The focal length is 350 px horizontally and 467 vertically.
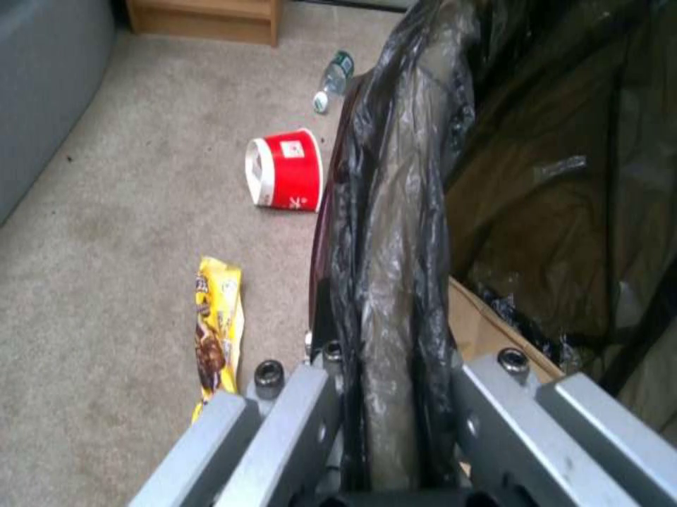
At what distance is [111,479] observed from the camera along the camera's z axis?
38.7cm

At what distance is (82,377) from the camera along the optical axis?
1.431 feet

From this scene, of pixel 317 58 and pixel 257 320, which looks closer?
pixel 257 320

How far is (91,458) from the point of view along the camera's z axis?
1.292 ft

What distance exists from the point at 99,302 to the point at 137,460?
0.630 feet

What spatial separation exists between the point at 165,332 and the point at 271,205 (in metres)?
0.228

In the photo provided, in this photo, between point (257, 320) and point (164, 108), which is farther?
point (164, 108)

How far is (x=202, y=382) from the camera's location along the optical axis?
1.395 feet

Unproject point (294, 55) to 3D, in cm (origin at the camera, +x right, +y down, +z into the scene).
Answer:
(-12.8, -43.5, 99.5)

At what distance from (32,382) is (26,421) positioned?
3.9cm

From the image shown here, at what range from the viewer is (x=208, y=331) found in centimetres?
45.6

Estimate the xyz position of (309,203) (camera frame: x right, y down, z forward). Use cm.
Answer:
(-5.1, -7.1, 61.5)

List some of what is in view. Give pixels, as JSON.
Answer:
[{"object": "bag liner", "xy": [388, 282]}]

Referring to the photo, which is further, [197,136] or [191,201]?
[197,136]

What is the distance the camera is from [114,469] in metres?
0.393

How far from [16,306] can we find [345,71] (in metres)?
0.727

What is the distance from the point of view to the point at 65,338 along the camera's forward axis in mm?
459

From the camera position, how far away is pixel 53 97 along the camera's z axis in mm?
652
